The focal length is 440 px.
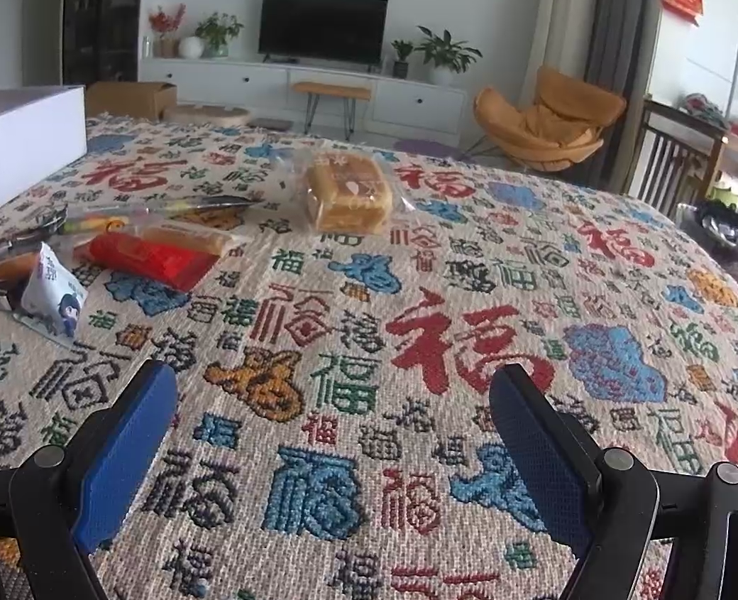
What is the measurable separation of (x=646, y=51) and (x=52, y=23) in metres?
5.103

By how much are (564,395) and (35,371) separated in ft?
1.136

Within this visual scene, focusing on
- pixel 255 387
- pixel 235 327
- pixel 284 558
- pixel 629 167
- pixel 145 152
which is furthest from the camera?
pixel 629 167

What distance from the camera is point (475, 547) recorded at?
0.601ft

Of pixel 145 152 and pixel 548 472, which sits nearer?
pixel 548 472

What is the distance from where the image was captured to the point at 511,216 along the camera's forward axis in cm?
54.0

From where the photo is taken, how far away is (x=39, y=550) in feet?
0.143

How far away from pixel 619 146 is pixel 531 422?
278.0 centimetres

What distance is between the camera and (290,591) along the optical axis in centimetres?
15.3

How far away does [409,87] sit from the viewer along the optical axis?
266.4cm

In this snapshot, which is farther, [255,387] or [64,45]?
[64,45]

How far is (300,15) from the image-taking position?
2.551 m

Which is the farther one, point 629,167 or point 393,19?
point 393,19

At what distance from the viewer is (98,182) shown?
44.1cm

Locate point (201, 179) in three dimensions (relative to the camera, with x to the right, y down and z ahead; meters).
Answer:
(-0.203, -0.144, 0.490)

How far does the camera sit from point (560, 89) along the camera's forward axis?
2.261 meters

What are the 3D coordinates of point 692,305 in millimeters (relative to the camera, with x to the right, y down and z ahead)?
(383, 20, 415)

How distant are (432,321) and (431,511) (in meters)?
0.162

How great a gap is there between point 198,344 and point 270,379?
0.055 meters

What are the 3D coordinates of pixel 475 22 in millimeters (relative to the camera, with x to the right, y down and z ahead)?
(791, -1885, 2540)

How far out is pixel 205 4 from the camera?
248.6 cm

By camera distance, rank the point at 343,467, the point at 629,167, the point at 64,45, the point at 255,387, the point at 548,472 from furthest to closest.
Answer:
the point at 64,45
the point at 629,167
the point at 255,387
the point at 343,467
the point at 548,472

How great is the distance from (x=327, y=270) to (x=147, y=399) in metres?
0.280
